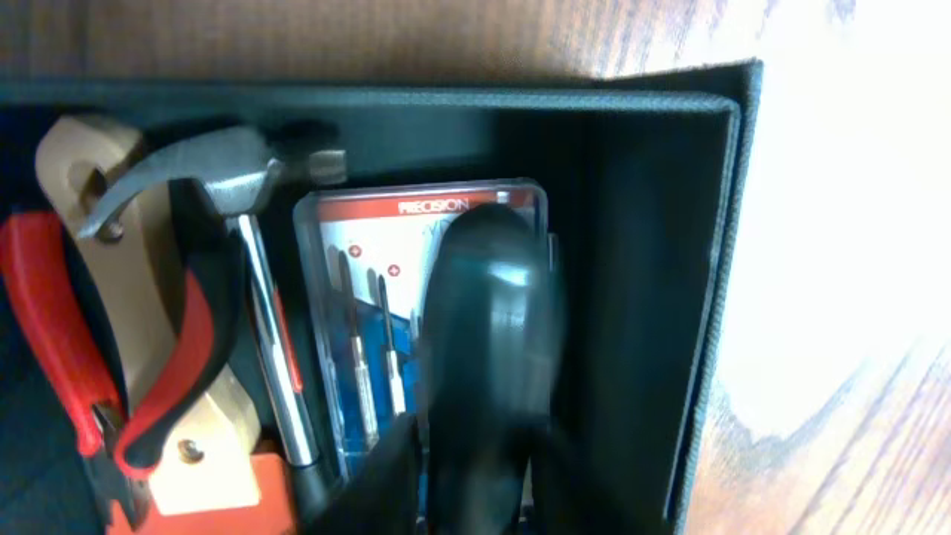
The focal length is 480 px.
**Need the left-right offset of the pliers wrt the fingertips.**
left 10.3 cm

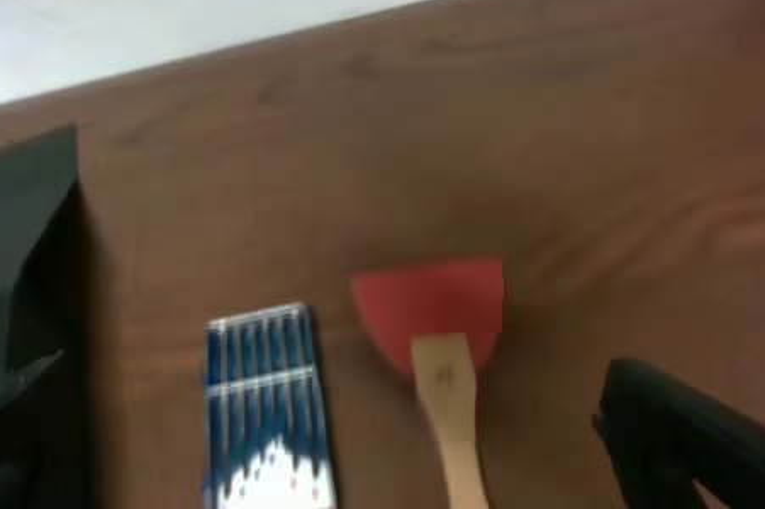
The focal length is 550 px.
**Need the left-right offset of the blue case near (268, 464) wrt the fingertips.**
left 3.8 cm

